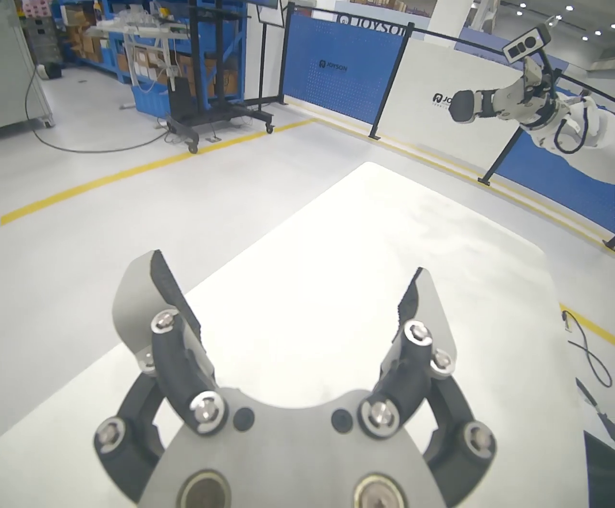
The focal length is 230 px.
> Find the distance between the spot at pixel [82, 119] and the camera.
I'd estimate 6.9 feet.
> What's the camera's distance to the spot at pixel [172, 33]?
It's roughly 5.6 feet from the lens.
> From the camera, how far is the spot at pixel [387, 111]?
Somewhere near 9.1 feet.
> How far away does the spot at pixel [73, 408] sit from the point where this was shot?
I'd estimate 0.7 feet.
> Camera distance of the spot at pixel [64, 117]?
6.8 feet or so.
